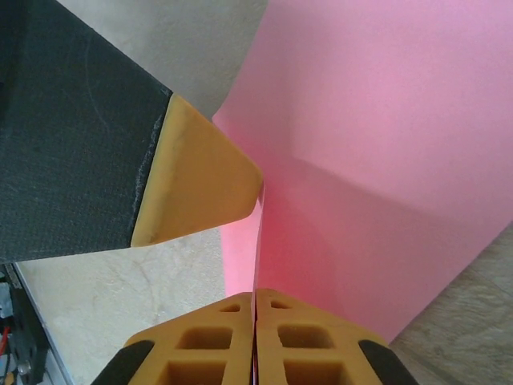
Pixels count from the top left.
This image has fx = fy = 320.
(1) Which way is the pink paper sheet near 369,107, left or right of the gripper jaws?
a. right b. left
Solution: a.
(2) How far does the arm still need to advance before the fingertips are even with the pink paper sheet near 369,107?
a. 3.6 centimeters b. 5.3 centimeters c. 2.5 centimeters
Solution: c.
(3) Homework: given the wrist camera view, must the robot's hand move up or down to point directly at the pink paper sheet near 369,107?
a. up b. down
Solution: a.
